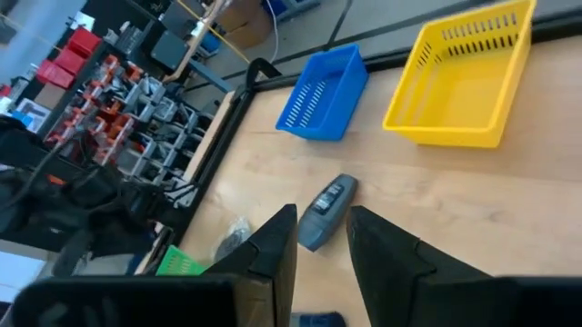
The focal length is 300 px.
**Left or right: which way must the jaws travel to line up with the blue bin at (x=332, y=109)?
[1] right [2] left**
1

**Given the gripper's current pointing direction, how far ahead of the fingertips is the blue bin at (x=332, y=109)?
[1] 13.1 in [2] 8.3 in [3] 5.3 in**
1

